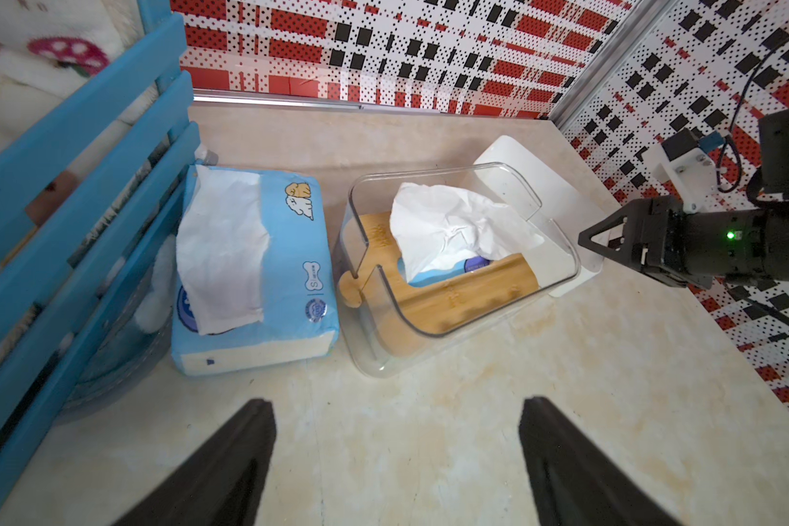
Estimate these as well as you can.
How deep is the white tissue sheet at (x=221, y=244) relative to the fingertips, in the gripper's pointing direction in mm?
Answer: About 130 mm
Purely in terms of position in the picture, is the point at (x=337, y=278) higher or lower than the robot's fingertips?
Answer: Higher
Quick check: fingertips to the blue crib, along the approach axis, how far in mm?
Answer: About 78 mm
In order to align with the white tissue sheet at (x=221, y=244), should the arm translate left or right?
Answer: Left
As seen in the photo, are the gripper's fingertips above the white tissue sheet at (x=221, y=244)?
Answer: No
